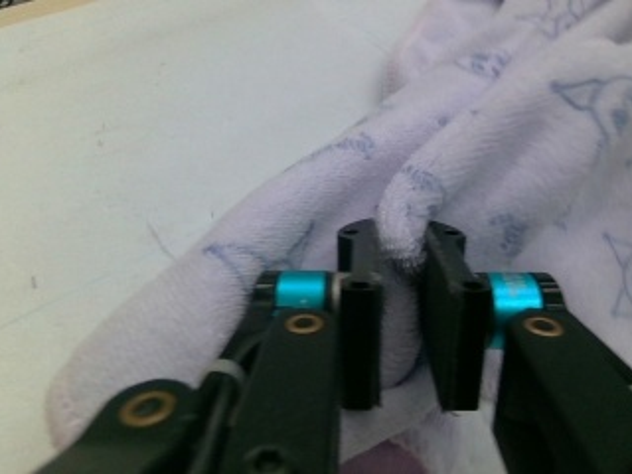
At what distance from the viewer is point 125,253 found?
0.546 feet

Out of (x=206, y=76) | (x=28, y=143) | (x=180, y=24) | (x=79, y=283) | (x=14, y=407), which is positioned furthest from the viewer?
(x=180, y=24)

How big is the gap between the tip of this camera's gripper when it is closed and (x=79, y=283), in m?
0.12

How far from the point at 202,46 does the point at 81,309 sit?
6.32 inches

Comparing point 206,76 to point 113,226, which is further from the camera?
point 206,76

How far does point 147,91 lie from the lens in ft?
0.74

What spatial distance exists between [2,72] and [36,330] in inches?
6.53

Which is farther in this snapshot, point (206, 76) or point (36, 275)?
point (206, 76)

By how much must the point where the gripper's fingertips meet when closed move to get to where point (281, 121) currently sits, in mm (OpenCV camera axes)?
(-36, -62, 91)

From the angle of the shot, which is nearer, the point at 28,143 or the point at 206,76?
the point at 28,143

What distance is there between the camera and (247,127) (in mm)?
203

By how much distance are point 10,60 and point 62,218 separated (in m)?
0.13

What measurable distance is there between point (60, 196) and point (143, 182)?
3.3cm

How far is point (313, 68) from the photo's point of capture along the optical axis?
0.744ft

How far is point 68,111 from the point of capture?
0.719 feet

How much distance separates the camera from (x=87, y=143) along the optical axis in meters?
0.20

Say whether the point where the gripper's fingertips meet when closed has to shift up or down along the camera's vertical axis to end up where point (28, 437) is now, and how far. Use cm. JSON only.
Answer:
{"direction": "down", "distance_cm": 5.1}

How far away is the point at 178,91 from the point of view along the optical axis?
22.3 centimetres

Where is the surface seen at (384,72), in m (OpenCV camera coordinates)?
(0.036, -0.086, 0.221)

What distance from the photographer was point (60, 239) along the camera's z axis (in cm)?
17.3

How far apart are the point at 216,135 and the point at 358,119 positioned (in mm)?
66

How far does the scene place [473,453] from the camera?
98 mm

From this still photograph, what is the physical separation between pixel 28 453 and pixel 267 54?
7.95 inches

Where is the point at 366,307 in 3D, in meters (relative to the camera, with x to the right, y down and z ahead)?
(0.009, 0.013, 0.078)

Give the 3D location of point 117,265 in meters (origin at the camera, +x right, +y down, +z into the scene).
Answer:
(-0.072, 0.010, 0.164)

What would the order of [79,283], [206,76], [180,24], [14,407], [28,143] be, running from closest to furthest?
[14,407] < [79,283] < [28,143] < [206,76] < [180,24]
